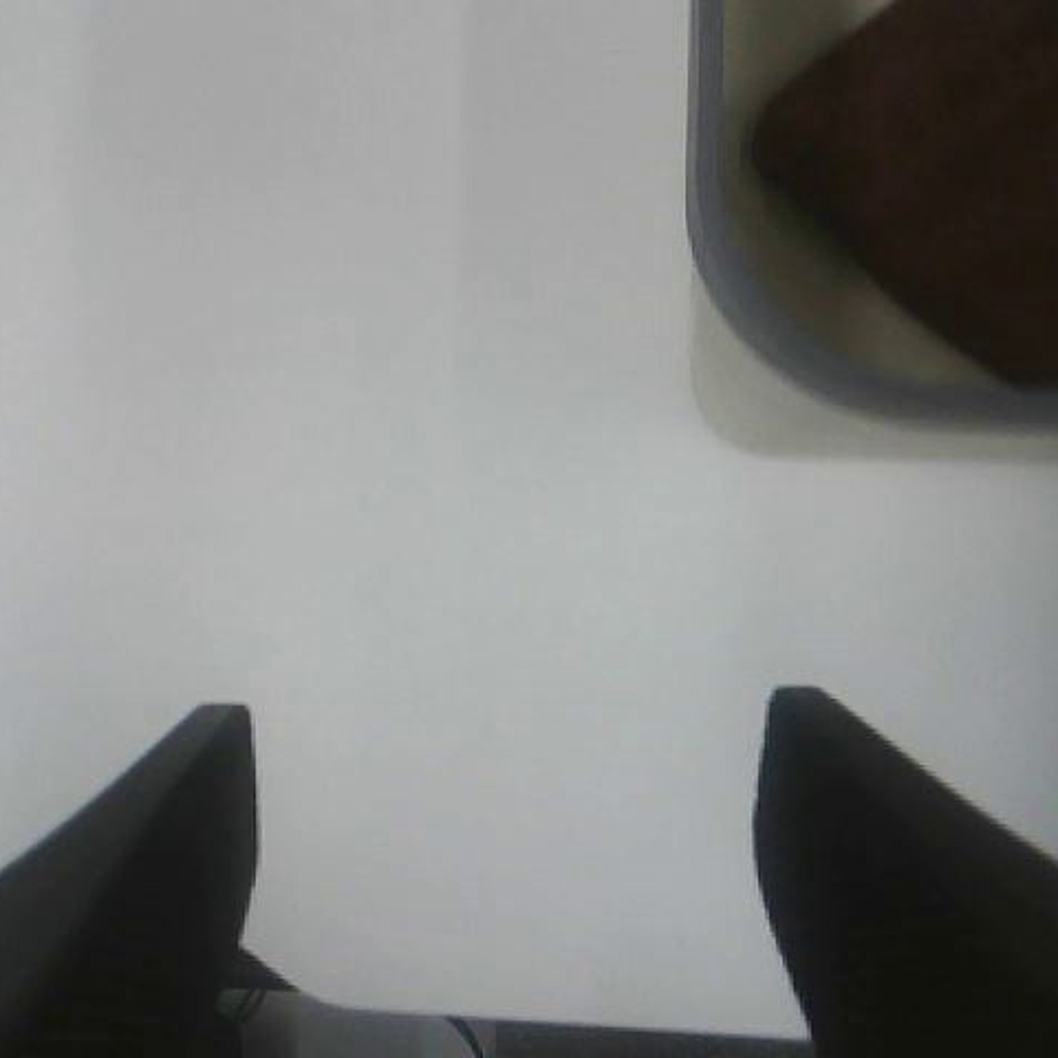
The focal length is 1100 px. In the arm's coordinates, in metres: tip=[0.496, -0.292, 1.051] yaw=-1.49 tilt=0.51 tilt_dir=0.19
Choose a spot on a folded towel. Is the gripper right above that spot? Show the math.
Folded towel: at (981, 179)
Going straight down, the gripper lands at: (521, 687)
Offset right in the picture ~ 0.163 m
Offset up in the picture ~ 0.181 m
Picture right, in the arm's axes = (cos(yaw), sin(yaw)) = (cos(-1.49), sin(-1.49)) = (0.081, -0.997)
Picture up, in the arm's axes = (-sin(yaw), cos(yaw)) = (0.997, 0.081)
Move = offset right * picture right + offset up * picture up = 0.163 * (0.081, -0.997) + 0.181 * (0.997, 0.081) = (0.194, -0.148) m
New position = tip + move = (0.496, -0.292) + (0.194, -0.148) = (0.690, -0.440) m
Distance to move = sqrt(0.194**2 + (-0.148)**2) = 0.244 m
Lined up (within 0.02 m)? 0.244 >= 0.02, so no
